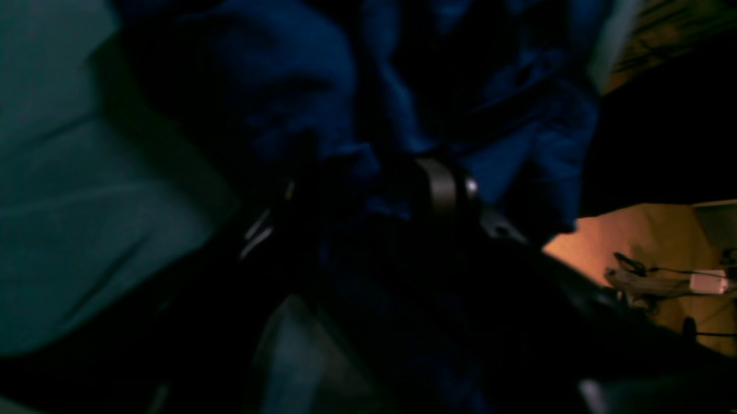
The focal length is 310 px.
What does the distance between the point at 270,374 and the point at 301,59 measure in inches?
4.92

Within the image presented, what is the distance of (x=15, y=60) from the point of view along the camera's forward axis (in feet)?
0.34

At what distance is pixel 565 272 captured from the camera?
0.07 metres

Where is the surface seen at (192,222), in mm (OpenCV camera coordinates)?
(-72, 5, 123)

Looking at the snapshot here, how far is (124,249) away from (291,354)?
0.248 feet

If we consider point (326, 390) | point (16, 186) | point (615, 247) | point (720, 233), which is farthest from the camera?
point (720, 233)

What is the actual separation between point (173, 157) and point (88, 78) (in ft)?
0.13

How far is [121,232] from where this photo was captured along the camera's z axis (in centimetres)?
11.3

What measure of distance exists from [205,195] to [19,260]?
5.9 centimetres

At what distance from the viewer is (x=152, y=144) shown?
4.73 inches

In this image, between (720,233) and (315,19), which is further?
(720,233)

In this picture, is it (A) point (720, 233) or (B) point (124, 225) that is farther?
(A) point (720, 233)

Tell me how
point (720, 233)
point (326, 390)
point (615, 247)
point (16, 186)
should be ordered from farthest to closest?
1. point (720, 233)
2. point (615, 247)
3. point (326, 390)
4. point (16, 186)

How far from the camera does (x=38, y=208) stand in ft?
0.34

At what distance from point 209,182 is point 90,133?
42mm

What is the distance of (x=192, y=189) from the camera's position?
0.409 ft

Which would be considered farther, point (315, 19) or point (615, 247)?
point (615, 247)

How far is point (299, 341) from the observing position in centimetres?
13.5

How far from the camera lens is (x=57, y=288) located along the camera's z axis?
0.10 meters

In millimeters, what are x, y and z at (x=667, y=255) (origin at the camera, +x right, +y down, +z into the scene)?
(2003, 308, 2115)

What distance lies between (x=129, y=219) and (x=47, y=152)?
3.4cm

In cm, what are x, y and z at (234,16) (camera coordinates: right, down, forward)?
(-4.9, -6.8, 10.9)

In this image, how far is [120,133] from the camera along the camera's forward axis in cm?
11.6
